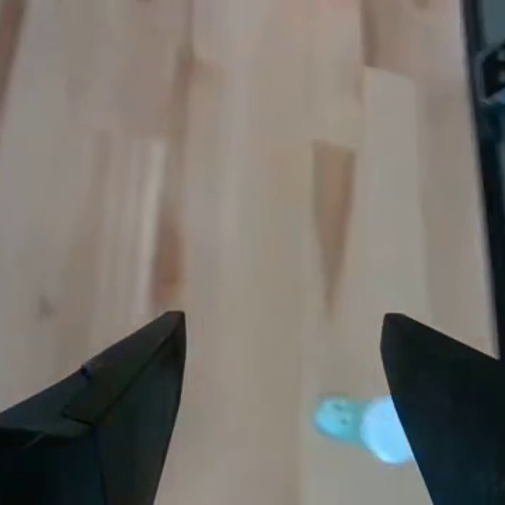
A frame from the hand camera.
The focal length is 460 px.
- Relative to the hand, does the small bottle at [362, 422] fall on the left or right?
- Right.
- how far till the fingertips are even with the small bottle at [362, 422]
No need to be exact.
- 66 millimetres.
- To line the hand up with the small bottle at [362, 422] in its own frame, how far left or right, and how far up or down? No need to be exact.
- Right 39 millimetres; down 81 millimetres.
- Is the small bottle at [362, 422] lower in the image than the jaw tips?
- Yes.
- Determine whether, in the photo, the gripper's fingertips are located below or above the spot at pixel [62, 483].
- Above.
